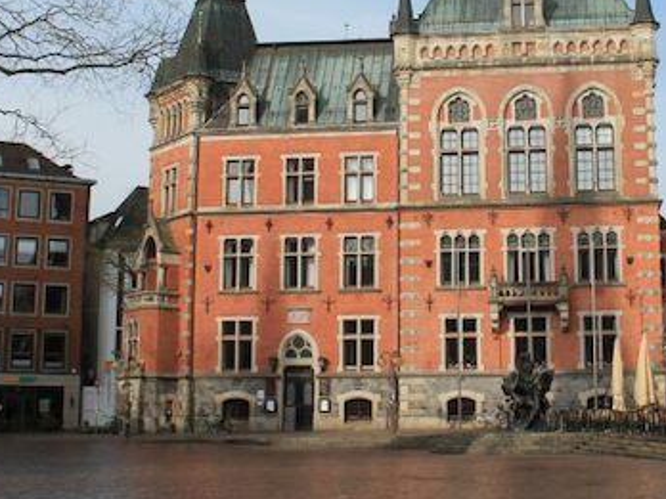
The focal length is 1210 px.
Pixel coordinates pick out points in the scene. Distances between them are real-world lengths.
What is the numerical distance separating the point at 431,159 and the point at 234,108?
8898 mm

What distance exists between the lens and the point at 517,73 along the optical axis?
46780 mm

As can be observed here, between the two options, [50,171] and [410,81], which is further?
[50,171]

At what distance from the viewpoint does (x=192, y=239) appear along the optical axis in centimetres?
4971

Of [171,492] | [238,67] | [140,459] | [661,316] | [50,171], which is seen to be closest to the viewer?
[171,492]

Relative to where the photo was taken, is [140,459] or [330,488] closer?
[330,488]

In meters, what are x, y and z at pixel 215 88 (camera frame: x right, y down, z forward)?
(-5.01, -6.85, 51.55)

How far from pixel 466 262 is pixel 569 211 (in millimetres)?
4442

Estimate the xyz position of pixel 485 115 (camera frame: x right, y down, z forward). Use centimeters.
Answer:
(596, -525, 4698)

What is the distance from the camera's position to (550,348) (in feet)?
148

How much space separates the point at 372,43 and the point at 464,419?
17.1m

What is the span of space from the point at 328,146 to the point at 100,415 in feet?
74.8

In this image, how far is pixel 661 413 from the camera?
32117 mm

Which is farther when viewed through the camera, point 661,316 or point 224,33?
point 224,33

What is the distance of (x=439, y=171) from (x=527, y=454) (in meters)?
18.8

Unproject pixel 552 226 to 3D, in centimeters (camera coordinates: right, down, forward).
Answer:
(838, -87, 4582)

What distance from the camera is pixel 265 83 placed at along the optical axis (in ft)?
170

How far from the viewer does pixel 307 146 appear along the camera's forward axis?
162ft

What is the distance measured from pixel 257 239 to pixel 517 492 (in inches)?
1270

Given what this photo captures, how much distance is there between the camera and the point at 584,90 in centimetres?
4607

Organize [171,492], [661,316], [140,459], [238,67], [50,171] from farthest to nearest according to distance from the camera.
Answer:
[50,171] → [238,67] → [661,316] → [140,459] → [171,492]

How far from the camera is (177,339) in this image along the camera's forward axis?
163 ft

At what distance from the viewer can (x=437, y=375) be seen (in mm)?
46315
